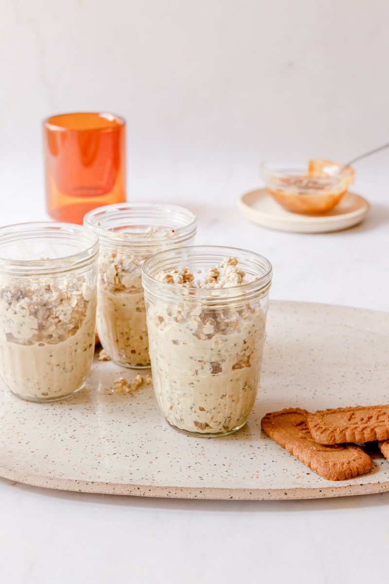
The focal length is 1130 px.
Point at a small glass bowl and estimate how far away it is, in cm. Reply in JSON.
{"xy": [306, 186], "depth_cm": 106.8}
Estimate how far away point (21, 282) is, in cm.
70.0
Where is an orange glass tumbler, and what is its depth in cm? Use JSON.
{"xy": [84, 163], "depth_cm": 105.5}
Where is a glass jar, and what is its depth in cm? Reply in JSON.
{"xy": [205, 337], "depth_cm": 66.8}
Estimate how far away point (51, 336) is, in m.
0.709
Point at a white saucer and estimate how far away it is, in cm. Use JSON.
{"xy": [298, 222], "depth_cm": 106.2}
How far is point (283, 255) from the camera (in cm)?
102.4
